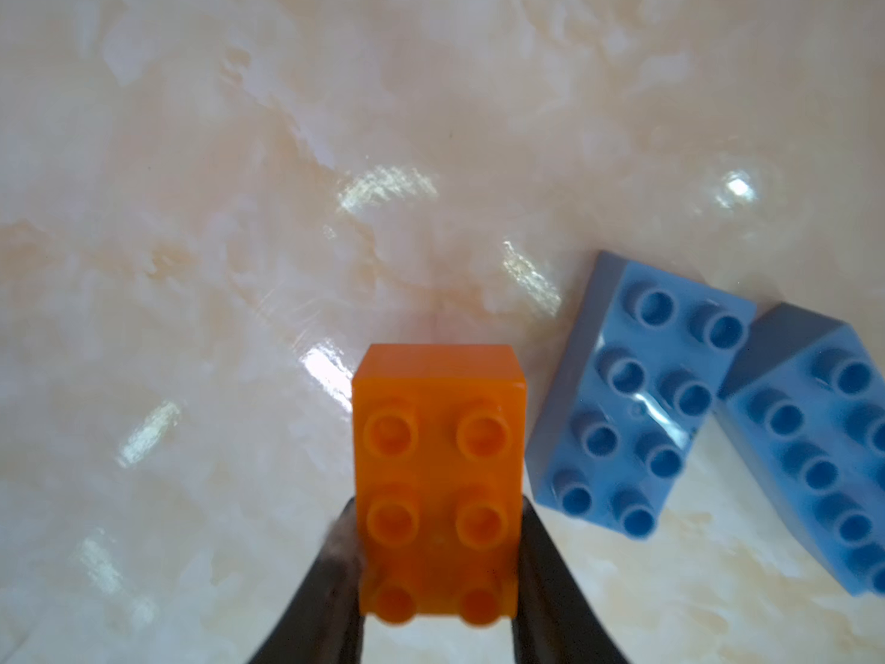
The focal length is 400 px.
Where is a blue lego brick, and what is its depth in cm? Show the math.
Position in the image: (660, 329)
Edges: (588, 520), (679, 277)
Size in pixels = sqrt((679 - 588)^2 + (520 - 277)^2) = 259 px
Actual size: about 6.3 cm
Depth = focal length * actual size / size in pixels = 400 * 6.3 / 259 = 9.7 cm
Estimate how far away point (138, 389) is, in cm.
13.1
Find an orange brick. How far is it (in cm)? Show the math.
Position in the image: (432, 492)
Edges: (356, 484), (521, 485)
Size in pixels = sqrt((521 - 356)^2 + (485 - 484)^2) = 165 px
Actual size: about 2.9 cm
Depth = focal length * actual size / size in pixels = 400 * 2.9 / 165 = 7.0 cm
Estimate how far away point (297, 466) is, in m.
0.132
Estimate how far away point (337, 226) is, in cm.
11.6
